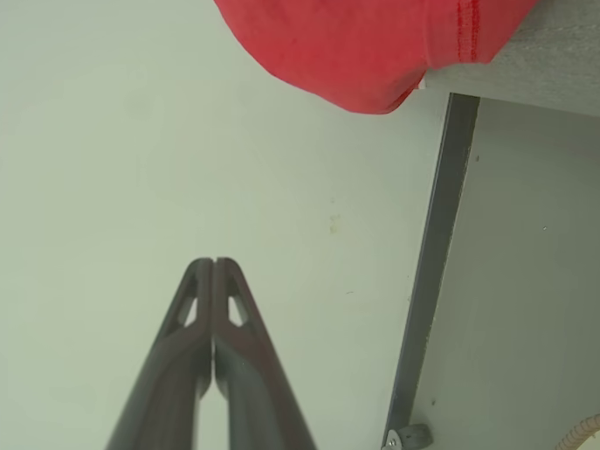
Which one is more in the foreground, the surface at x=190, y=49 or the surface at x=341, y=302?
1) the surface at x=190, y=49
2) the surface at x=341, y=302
1) the surface at x=190, y=49
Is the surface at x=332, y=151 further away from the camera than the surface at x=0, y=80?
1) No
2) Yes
2) Yes
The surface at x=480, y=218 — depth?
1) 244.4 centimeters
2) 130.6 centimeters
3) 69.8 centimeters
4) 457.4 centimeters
3) 69.8 centimeters
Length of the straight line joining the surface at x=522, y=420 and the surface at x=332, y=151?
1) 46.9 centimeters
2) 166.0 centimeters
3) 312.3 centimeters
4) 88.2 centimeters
1) 46.9 centimeters
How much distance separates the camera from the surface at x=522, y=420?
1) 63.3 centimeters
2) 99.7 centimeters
1) 63.3 centimeters
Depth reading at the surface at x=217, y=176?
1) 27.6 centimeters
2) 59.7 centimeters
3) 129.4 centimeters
2) 59.7 centimeters
